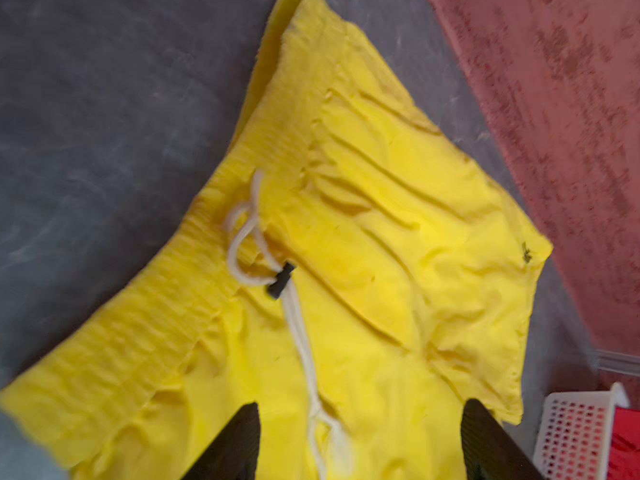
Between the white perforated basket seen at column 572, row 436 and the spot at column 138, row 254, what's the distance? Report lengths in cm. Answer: 62.2
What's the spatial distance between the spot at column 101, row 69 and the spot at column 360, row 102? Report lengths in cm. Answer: 17.9
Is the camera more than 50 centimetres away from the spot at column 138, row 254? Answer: no
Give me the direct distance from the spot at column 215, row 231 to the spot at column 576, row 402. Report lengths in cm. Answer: 61.2
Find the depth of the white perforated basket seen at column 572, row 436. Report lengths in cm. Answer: 45.8
